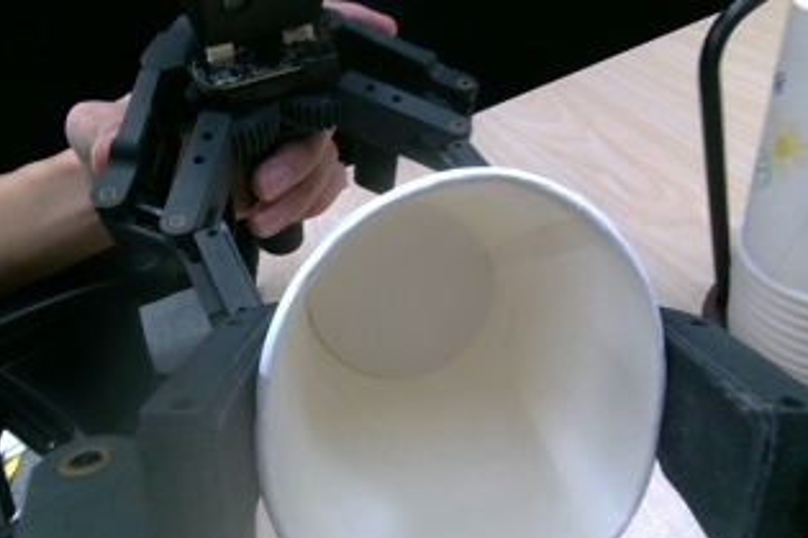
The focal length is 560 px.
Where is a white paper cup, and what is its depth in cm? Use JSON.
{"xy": [462, 377], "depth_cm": 14.7}
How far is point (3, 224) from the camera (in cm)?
32.6
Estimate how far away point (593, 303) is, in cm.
9.6
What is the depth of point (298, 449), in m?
0.093
